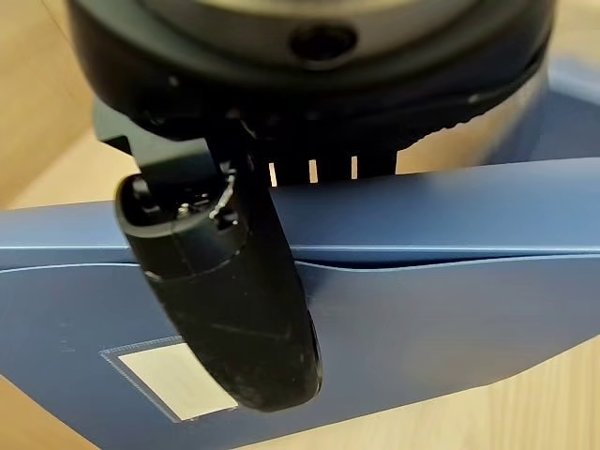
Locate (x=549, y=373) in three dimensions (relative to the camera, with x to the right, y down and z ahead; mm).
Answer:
(184, 103, 206)

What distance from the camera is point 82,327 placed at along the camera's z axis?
9.6cm

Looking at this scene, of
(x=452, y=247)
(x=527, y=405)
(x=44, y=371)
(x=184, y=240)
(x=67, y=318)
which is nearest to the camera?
(x=184, y=240)

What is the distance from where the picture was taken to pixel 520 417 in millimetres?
197

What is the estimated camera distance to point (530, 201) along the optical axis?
0.08 m

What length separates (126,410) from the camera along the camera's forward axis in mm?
138

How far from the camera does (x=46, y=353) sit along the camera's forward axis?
0.11 m

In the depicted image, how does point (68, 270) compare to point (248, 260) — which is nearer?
point (248, 260)

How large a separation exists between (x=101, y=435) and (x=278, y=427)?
0.10 m

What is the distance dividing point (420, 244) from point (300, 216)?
0.109ft

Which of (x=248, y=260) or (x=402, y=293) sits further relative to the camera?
(x=402, y=293)

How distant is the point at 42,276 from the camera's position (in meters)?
0.08

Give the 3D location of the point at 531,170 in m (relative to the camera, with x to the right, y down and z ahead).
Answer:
(0.067, -0.019, 0.082)

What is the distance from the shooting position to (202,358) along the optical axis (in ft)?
0.23

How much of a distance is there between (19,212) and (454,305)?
144 mm

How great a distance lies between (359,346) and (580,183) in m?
0.09

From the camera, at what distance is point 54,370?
4.45 inches
